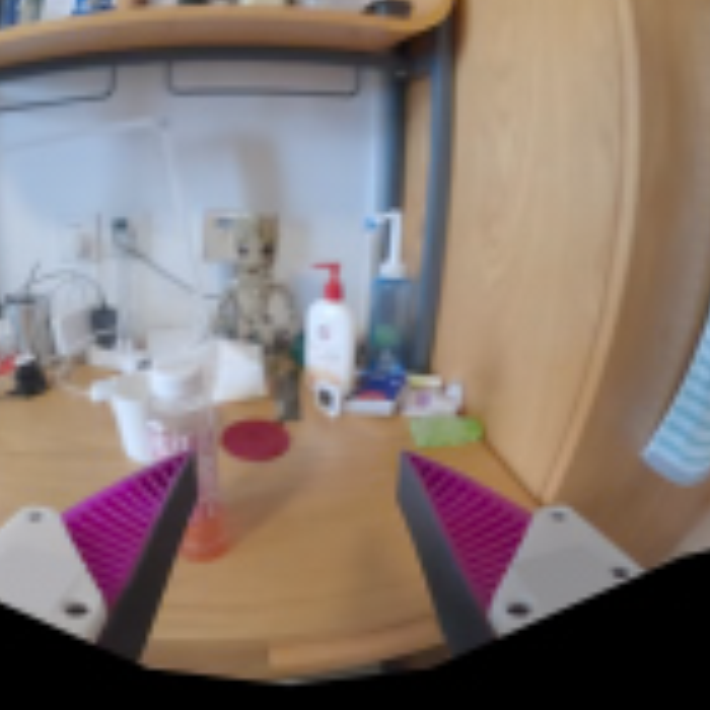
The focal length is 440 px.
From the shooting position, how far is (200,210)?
0.697 meters

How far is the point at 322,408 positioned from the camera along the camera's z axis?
620 mm

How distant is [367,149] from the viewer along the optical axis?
73.7cm

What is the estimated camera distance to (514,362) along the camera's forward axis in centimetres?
50.5

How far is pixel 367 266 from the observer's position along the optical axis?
83.4 centimetres

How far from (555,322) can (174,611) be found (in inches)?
17.55

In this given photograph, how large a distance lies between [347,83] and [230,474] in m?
0.654

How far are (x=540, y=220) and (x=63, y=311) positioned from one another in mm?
679

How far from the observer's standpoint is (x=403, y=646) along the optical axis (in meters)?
0.300

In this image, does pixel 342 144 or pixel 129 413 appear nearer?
pixel 129 413

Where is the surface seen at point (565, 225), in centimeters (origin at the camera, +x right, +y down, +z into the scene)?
(21.4, -11.8, 39.4)

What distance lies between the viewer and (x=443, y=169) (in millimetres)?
573

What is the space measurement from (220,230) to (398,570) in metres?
0.562

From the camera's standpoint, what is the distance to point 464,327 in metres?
0.605

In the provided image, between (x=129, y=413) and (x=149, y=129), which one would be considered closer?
(x=129, y=413)

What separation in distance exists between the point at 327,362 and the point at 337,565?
0.304m

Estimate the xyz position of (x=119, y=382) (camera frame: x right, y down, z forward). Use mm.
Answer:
(-270, 40, 465)

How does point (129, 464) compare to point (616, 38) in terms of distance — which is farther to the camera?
point (129, 464)

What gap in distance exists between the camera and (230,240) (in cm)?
68.3

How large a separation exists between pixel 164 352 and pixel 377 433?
36.3 cm

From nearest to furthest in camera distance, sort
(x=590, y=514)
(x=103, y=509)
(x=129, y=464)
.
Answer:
(x=103, y=509), (x=129, y=464), (x=590, y=514)

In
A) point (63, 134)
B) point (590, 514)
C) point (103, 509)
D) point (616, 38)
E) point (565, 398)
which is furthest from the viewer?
point (63, 134)

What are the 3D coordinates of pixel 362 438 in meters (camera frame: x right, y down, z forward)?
(0.012, 0.108, 0.566)
